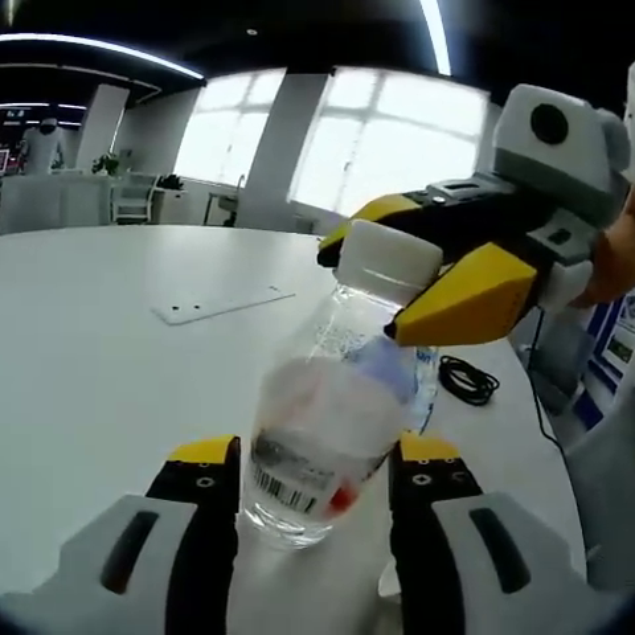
For the log: distance between the white cap near [388, 263] and the bottle near [338, 393]? In inches, please. Number only. 1.6
